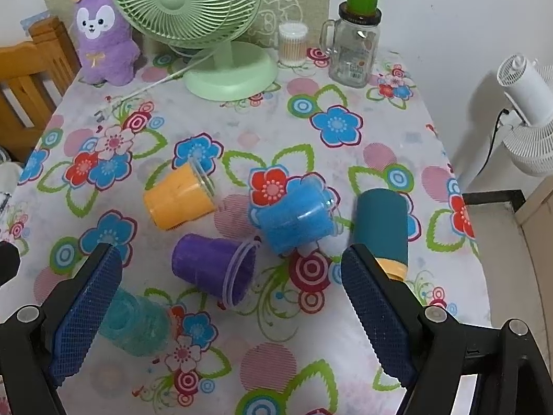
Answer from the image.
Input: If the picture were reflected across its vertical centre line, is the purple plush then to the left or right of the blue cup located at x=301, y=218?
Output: Right.
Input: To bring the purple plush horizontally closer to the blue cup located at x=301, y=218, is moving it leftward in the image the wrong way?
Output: Yes.
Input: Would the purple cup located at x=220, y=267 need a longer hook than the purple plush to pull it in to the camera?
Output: No.
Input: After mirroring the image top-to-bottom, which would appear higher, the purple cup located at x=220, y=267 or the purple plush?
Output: The purple cup.
